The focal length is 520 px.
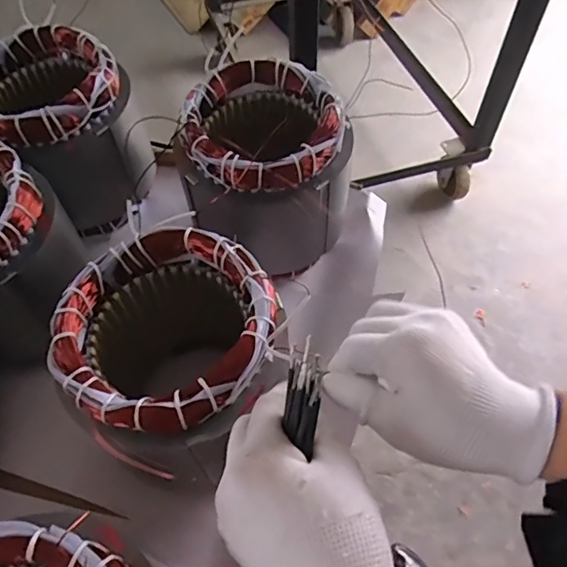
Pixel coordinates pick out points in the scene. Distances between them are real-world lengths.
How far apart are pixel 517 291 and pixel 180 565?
4.734 feet

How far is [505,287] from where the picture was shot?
1586 millimetres

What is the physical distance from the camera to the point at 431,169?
169.0cm

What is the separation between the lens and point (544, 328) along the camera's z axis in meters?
1.488

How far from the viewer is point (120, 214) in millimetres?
550

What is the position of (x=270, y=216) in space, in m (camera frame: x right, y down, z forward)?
(-0.011, -0.061, 0.469)

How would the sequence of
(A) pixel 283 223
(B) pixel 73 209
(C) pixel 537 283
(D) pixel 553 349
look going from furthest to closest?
(C) pixel 537 283 > (D) pixel 553 349 > (B) pixel 73 209 > (A) pixel 283 223

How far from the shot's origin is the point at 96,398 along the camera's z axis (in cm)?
29.5

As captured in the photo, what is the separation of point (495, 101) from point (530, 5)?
1.134ft

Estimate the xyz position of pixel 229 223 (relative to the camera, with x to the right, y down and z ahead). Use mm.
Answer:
(-50, -55, 475)

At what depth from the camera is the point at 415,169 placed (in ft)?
5.495

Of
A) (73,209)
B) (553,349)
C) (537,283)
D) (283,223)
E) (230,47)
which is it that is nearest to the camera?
(283,223)

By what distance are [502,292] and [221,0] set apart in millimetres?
1577

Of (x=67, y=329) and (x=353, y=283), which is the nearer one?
(x=67, y=329)

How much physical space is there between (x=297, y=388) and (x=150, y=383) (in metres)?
0.292

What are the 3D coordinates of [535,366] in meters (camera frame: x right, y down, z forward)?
(0.679, 0.223, 1.393)

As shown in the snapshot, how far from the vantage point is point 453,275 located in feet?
5.389

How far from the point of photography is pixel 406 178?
169.8 centimetres

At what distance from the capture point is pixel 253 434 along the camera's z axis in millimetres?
251

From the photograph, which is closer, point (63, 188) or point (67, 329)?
point (67, 329)

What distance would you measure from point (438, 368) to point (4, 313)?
329mm

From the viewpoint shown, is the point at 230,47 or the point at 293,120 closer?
the point at 293,120

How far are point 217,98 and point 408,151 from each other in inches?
54.69
